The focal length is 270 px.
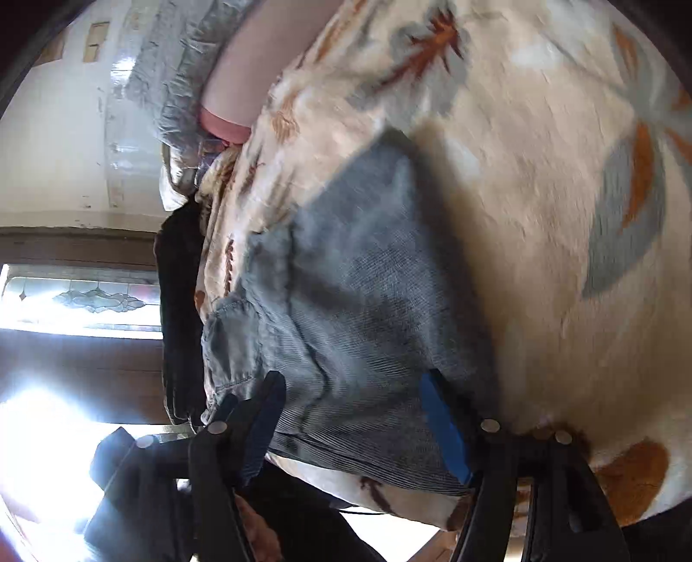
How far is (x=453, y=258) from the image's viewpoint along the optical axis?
108 millimetres

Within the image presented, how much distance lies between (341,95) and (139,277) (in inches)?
54.20

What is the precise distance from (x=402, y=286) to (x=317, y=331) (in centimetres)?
6.4

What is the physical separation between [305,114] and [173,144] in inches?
24.40

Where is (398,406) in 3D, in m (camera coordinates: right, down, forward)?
(0.024, 0.051, 0.123)

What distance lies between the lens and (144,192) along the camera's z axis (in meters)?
0.950

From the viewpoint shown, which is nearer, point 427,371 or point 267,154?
point 427,371

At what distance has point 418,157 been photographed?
0.126 m

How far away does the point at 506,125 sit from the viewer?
0.086 m

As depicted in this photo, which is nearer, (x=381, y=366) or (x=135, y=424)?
(x=381, y=366)

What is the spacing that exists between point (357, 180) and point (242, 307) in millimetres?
233

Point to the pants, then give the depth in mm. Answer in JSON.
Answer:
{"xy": [358, 302], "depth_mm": 139}

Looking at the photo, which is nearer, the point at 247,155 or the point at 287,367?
the point at 287,367

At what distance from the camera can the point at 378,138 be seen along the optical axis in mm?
129

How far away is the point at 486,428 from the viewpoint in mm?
70

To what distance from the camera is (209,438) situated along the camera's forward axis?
0.065 metres

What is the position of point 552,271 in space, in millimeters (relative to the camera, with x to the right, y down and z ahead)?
(74, -12, 76)

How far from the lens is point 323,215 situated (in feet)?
0.550
